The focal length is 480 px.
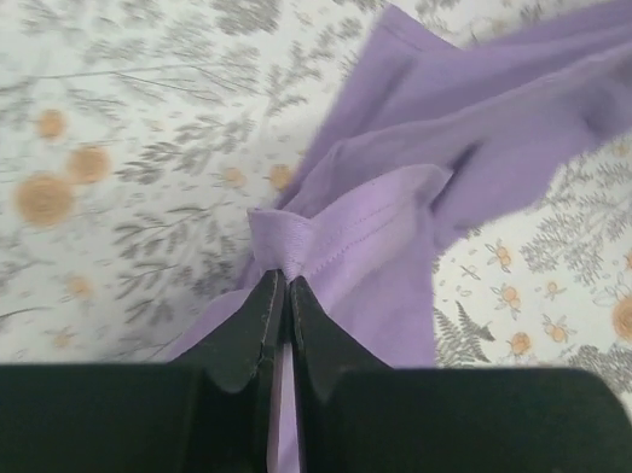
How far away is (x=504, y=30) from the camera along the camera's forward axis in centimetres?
41.7

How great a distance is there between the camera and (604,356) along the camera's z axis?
1.447 ft

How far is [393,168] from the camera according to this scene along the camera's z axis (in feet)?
1.228

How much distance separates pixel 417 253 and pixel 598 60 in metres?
0.222

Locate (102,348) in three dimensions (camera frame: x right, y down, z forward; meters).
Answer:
(-0.157, 0.082, 0.339)

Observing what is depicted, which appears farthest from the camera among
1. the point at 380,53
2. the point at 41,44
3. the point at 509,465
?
the point at 380,53

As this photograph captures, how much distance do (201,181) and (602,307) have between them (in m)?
0.371

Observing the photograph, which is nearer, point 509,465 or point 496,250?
point 509,465

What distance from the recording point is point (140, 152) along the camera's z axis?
345mm

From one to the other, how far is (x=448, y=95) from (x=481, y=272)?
0.150 metres

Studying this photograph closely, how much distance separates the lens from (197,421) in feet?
0.115

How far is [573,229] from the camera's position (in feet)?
1.421

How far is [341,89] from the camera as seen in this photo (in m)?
0.382

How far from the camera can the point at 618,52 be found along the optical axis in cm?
40.3

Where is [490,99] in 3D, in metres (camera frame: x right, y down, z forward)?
(0.140, -0.111, 0.386)

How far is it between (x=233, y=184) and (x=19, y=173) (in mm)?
154

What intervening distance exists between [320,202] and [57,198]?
19.4cm

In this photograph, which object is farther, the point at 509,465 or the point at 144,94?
the point at 144,94

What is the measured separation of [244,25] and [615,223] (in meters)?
0.371

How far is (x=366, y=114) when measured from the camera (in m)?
0.386

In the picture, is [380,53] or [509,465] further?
[380,53]

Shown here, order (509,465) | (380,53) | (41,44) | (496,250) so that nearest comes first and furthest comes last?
1. (509,465)
2. (41,44)
3. (380,53)
4. (496,250)

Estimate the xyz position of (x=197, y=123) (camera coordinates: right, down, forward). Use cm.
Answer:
(-9.0, -8.6, 35.5)
